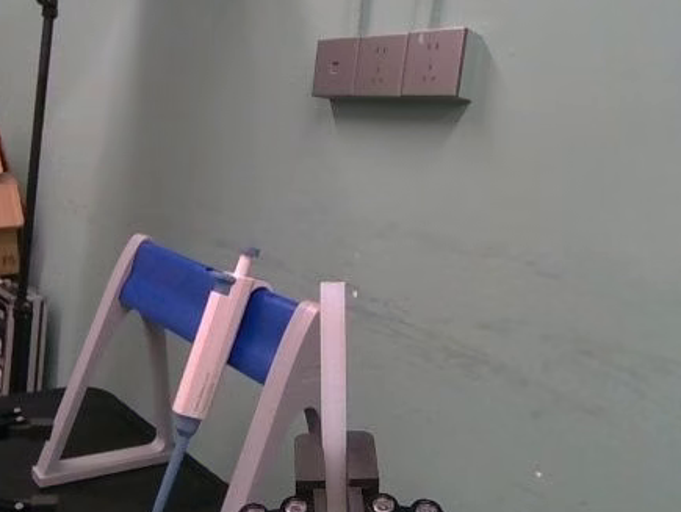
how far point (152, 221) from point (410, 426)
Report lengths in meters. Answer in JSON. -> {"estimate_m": 0.737}
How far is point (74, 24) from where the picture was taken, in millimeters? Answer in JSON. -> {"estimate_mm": 1564}
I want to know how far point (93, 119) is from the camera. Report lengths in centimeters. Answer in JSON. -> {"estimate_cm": 149.4}
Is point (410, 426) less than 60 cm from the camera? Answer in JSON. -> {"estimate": false}
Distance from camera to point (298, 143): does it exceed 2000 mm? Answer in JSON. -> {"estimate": false}
